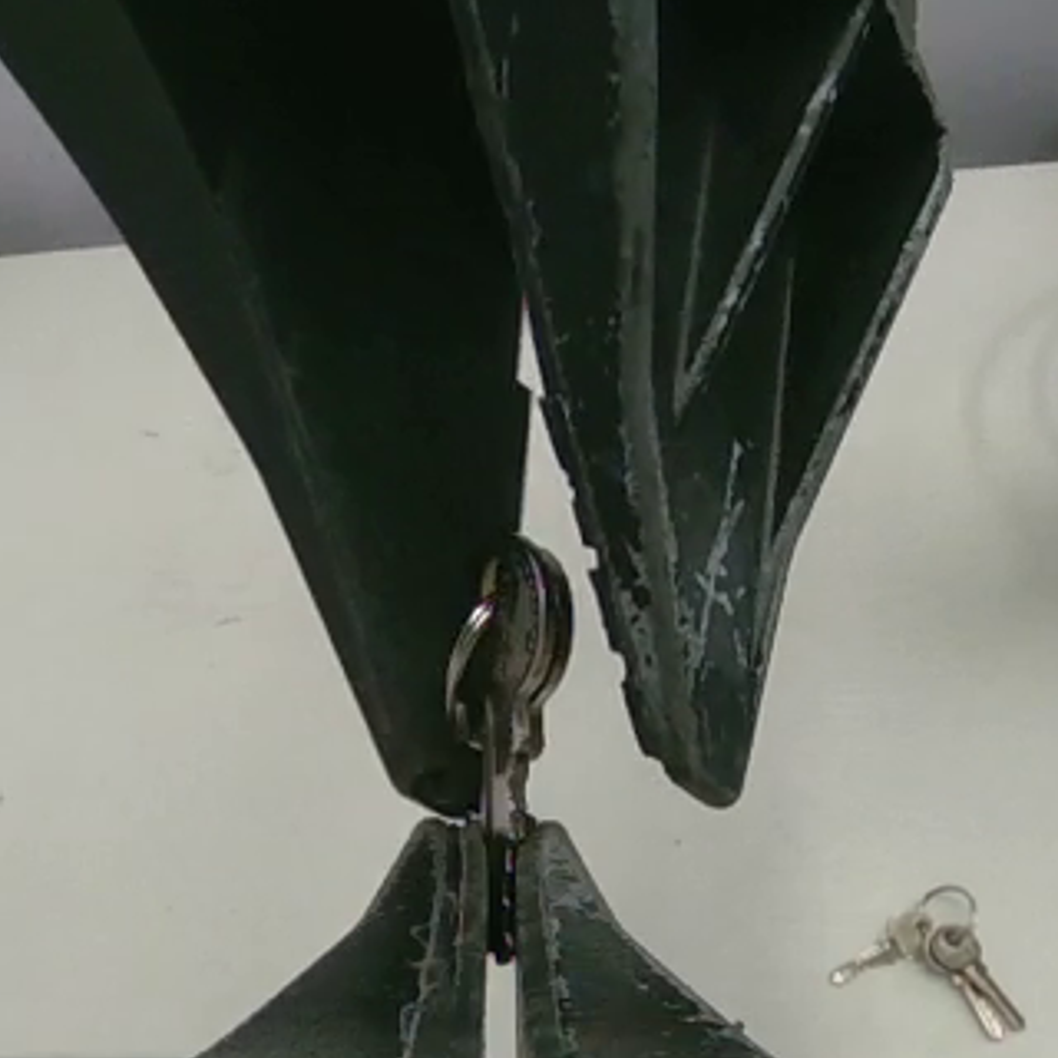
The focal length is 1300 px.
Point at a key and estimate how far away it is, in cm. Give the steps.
Pixel: (953, 947)
Endpoints: (938, 926), (1003, 1037)
Size in the image = √((1003 - 938)² + (1037 - 926)²) = 129 px
Actual size ≈ 4.4 cm
Distance = focal length · actual size / size in the image = 1300 · 4.4 / 129 = 44.3 cm
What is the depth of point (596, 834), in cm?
53.6
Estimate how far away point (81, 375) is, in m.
0.764
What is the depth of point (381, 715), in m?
0.135
